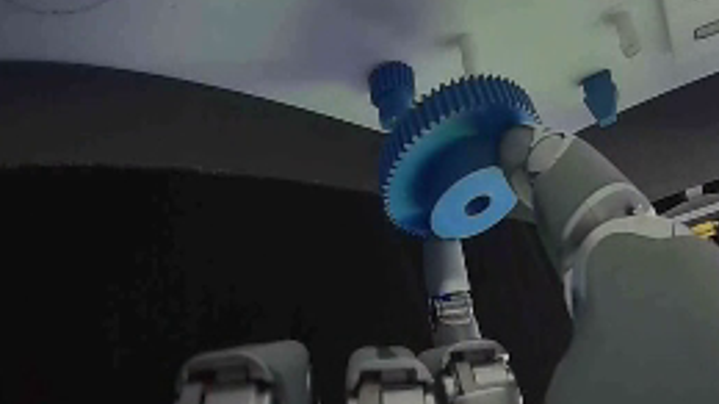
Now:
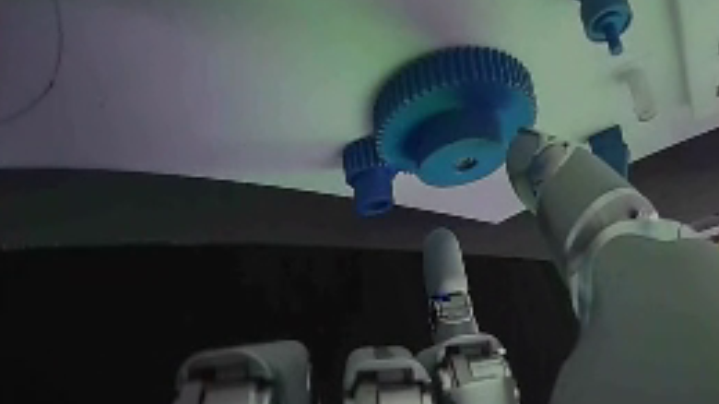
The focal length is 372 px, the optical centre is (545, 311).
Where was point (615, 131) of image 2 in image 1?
[605, 75]
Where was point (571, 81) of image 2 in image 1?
[566, 21]
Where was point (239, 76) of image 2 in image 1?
out of view
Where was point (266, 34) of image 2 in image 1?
out of view
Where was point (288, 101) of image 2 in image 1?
[332, 21]
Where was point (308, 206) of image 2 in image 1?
[329, 138]
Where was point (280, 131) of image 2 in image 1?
[320, 51]
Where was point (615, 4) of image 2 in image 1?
out of view
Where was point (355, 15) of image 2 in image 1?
out of view
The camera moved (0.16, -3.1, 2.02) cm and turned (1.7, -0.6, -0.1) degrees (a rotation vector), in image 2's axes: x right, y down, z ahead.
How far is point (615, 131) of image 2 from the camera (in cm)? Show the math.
Match in image 1: (605, 75)
Lens distortion: too large to triangulate
Depth ~ 18.5 cm
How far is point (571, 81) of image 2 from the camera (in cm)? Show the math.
Match in image 1: (566, 21)
Lens distortion: too large to triangulate
Depth ~ 13.8 cm
